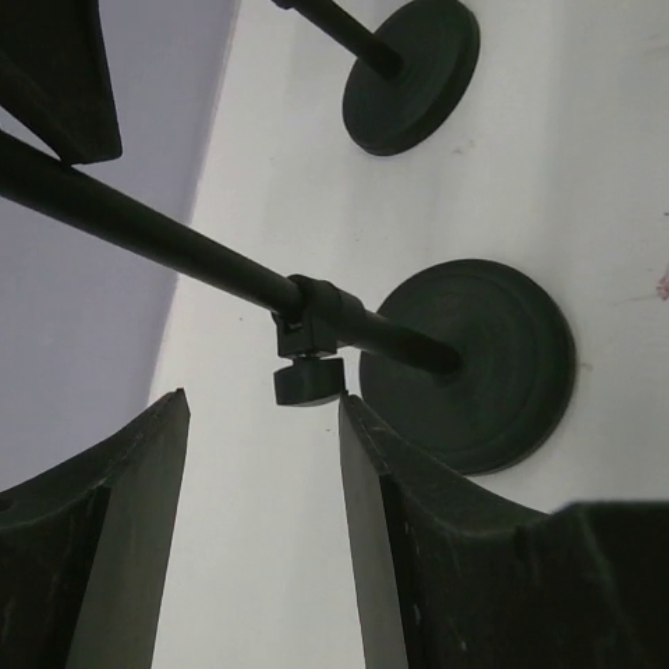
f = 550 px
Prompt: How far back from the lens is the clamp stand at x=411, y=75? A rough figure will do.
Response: 37 cm

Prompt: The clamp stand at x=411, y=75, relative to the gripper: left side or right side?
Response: right

